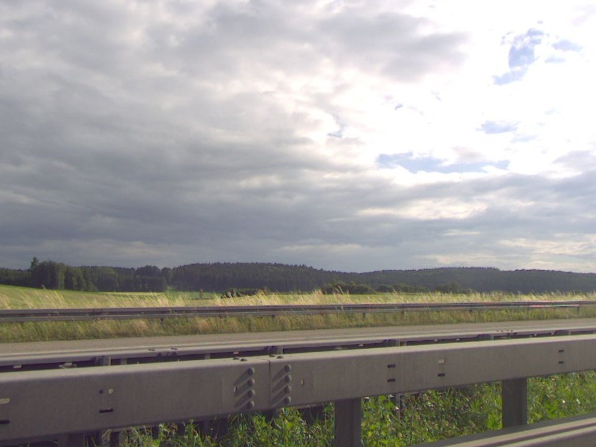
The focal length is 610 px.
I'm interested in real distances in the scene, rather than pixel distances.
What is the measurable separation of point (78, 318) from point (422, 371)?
9.11m

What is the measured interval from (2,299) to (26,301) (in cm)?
145

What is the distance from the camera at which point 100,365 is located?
996cm

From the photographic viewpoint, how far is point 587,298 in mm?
31488

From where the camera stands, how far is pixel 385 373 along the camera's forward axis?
407 inches

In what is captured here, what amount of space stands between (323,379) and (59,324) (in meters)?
8.23

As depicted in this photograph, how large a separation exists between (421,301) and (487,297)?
395cm

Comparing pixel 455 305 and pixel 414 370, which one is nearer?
pixel 414 370

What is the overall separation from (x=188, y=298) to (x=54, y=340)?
20.6 ft

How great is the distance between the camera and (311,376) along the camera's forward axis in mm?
9764

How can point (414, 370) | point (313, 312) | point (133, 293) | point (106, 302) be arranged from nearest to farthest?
point (414, 370)
point (106, 302)
point (133, 293)
point (313, 312)

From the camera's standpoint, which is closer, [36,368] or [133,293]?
[36,368]

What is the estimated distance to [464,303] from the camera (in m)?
25.9

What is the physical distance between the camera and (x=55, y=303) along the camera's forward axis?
15.0 metres

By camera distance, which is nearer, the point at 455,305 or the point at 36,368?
the point at 36,368

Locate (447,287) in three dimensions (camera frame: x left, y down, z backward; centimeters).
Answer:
(-584, 252, -2539)

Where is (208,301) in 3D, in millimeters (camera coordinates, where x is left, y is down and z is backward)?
(2685, 2241, -17932)

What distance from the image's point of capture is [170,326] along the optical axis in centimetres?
1675

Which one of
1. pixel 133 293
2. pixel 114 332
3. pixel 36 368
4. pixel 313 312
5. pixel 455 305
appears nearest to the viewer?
pixel 36 368

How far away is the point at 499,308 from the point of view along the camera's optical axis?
26781mm

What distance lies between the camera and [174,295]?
61.8 feet

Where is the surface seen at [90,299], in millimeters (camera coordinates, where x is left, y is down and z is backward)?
(5965, 2098, -16808)

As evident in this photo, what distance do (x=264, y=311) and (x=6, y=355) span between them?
977 cm
